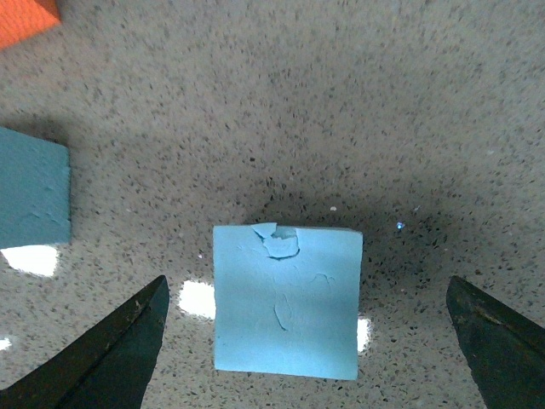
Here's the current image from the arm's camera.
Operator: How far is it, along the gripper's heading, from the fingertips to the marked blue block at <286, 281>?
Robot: 2.4 centimeters
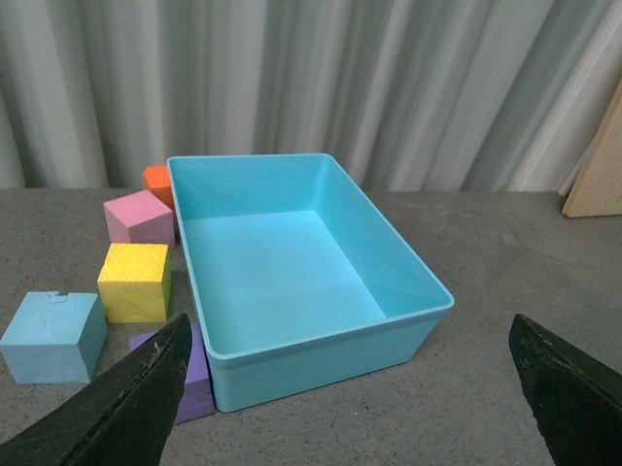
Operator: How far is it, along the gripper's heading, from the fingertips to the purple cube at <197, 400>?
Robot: 13.8 centimeters
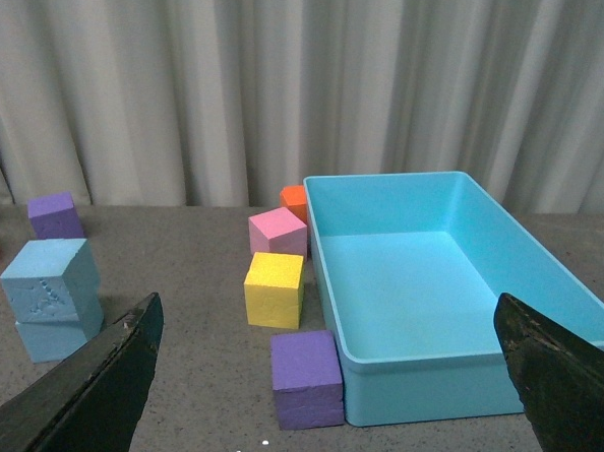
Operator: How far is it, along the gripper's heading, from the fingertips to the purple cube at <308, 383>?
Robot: 14.2 centimeters
